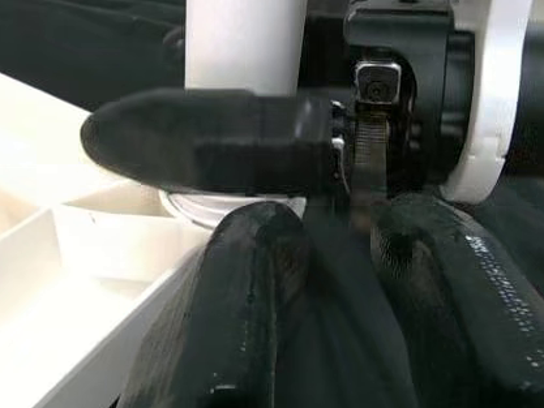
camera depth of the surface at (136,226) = 17.0 centimeters
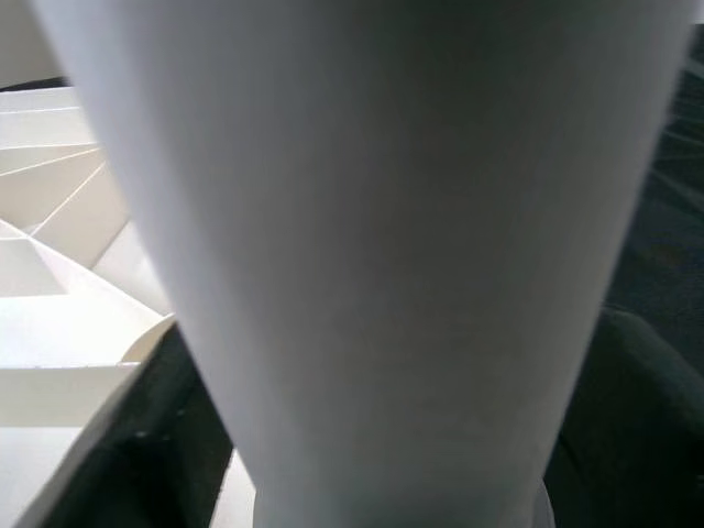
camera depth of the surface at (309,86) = 3.6 centimeters
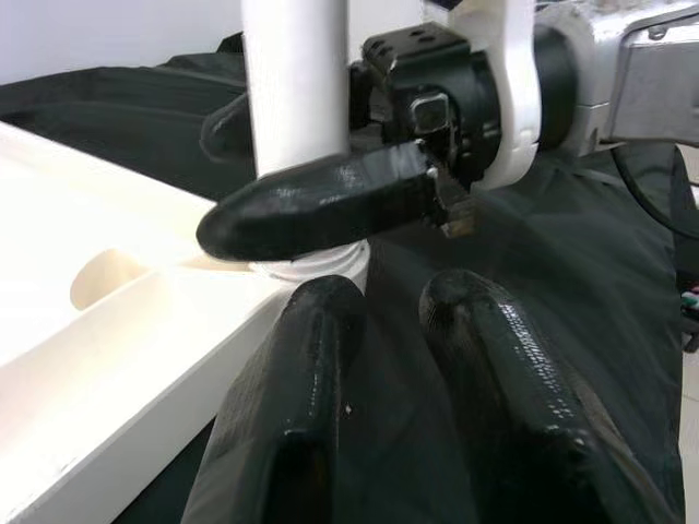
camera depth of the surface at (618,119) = 16.0 centimeters
